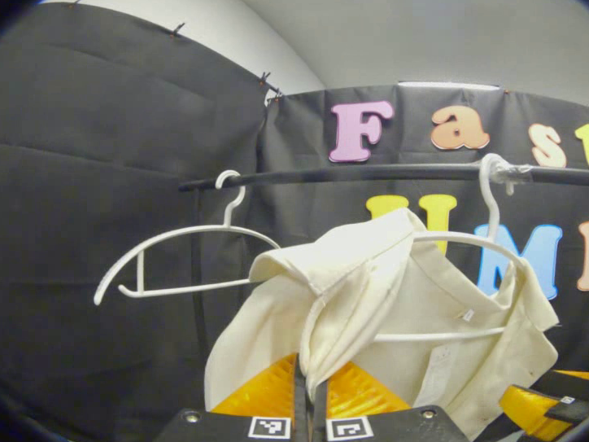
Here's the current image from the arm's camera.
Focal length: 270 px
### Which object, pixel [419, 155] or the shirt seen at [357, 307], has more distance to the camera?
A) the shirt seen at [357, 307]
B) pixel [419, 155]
B

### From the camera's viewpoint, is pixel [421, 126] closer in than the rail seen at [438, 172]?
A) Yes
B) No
B

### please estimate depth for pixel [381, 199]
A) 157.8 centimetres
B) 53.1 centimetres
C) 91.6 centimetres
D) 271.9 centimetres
C

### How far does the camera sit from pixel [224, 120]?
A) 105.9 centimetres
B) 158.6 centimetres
A

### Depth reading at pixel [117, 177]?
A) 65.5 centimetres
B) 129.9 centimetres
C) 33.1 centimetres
A

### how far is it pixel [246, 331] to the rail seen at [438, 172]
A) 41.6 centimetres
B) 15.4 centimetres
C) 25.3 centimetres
C

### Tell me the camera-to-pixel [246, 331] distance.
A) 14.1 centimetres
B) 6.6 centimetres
A

